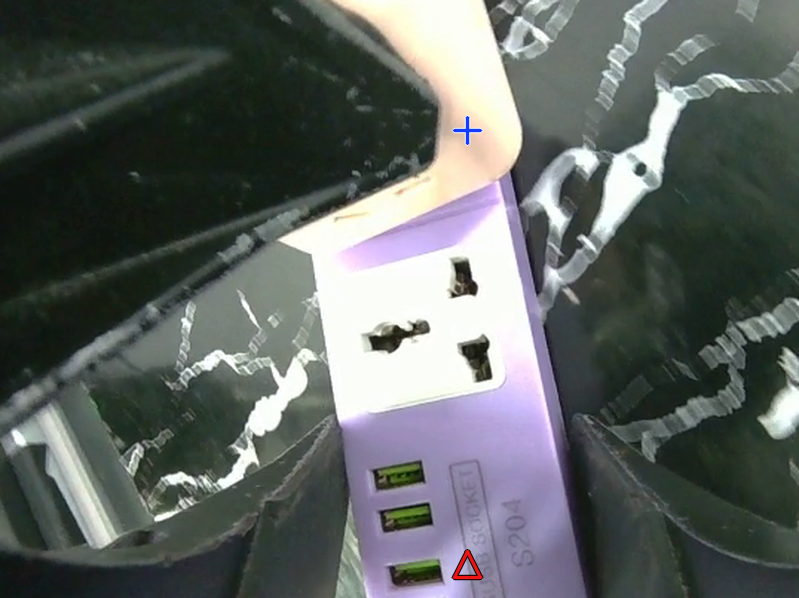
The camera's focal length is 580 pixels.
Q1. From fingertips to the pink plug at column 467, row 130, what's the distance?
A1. 3.0 inches.

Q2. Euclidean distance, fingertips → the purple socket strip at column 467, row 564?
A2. 1.4 inches.

